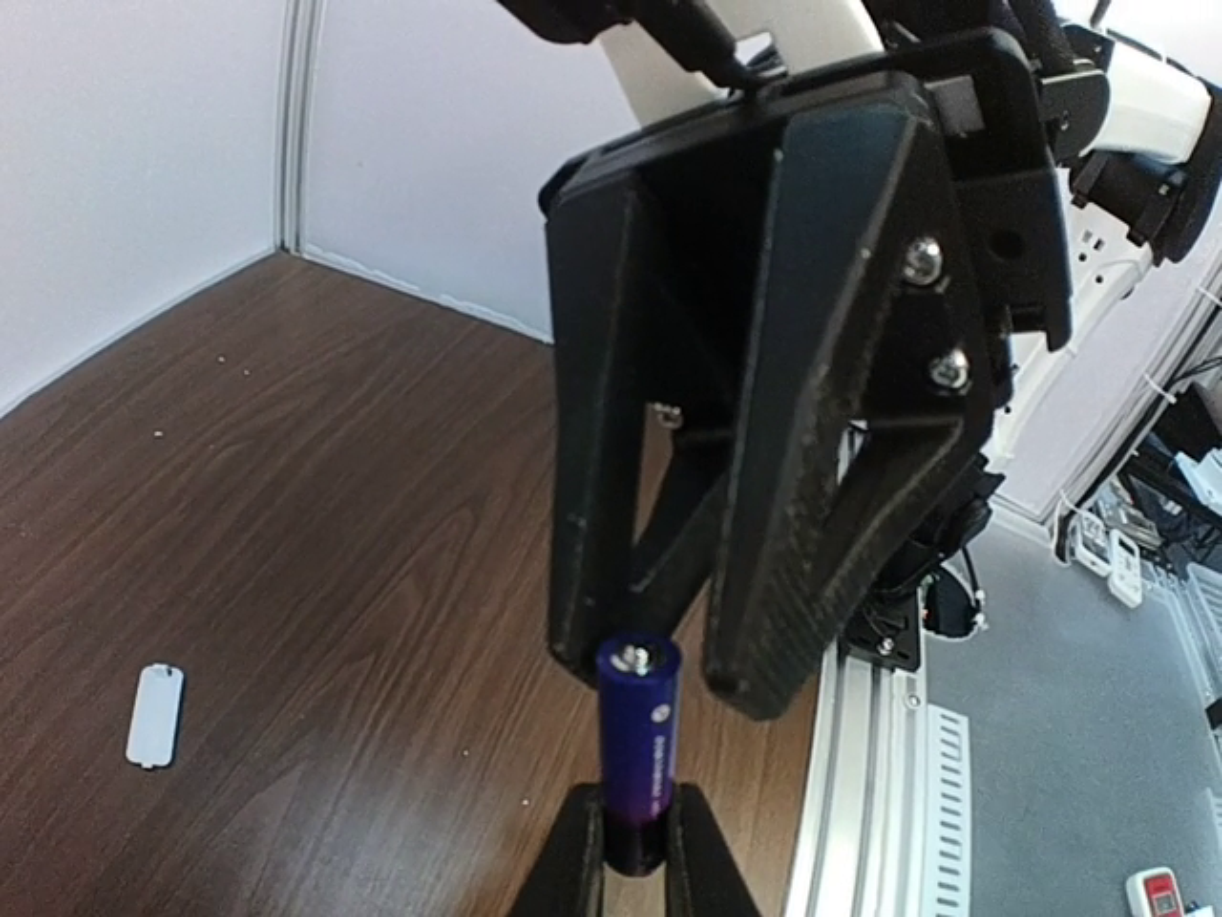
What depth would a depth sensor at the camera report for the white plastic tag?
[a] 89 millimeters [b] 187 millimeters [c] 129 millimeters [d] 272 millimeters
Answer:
[d] 272 millimeters
